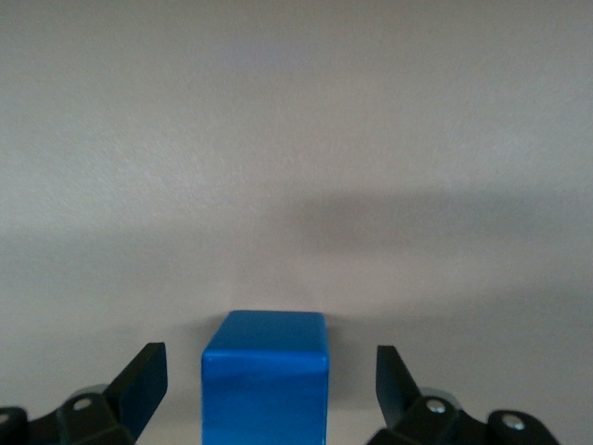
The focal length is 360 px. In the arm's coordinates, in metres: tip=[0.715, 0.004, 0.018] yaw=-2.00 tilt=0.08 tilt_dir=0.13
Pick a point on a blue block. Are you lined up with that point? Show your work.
Blue block: at (266, 359)
Spot straight below the gripper: (275, 354)
Error right in the picture ~ 0.000 m
Error up in the picture ~ 0.010 m
Picture right, in the arm's axes = (cos(yaw), sin(yaw)) = (cos(-2.00), sin(-2.00)) = (-0.416, -0.909)
Picture up, in the arm's axes = (-sin(yaw), cos(yaw)) = (0.909, -0.416)
Move = error right * picture right + error up * picture up = 0.000 * (-0.416, -0.909) + 0.010 * (0.909, -0.416) = (0.009, -0.004) m
Goal = tip + move = (0.715, 0.004) + (0.009, -0.004) = (0.724, 0.000) m
Length of the move = sqrt(0.009**2 + (-0.004)**2) = 0.010 m
Lined up (within 0.02 m)? 0.010 < 0.02, so yes
